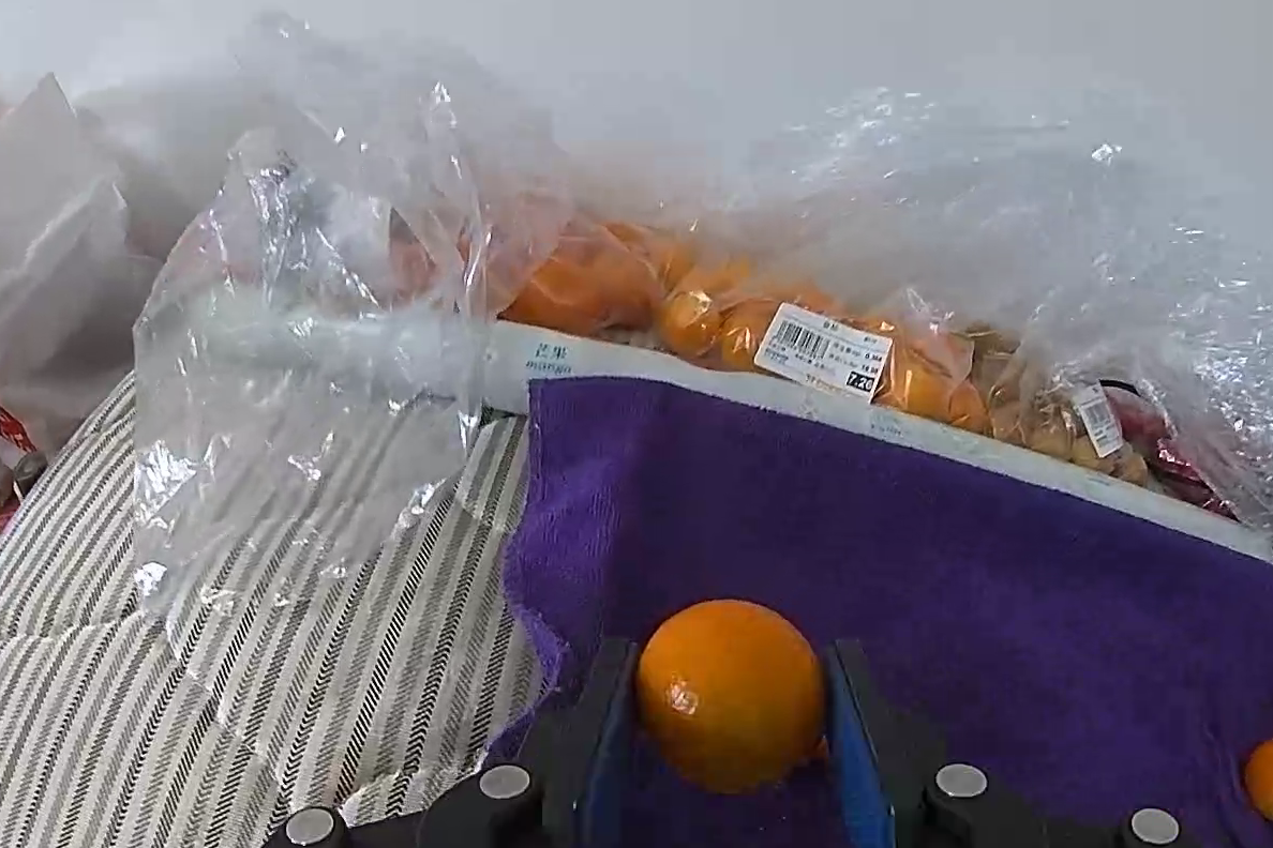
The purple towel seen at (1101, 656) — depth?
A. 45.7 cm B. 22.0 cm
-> B. 22.0 cm
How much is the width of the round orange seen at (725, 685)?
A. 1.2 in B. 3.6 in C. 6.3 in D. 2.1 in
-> A. 1.2 in
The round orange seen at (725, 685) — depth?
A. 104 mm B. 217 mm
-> A. 104 mm
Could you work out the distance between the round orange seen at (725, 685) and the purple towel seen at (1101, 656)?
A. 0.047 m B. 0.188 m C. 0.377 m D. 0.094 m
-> B. 0.188 m
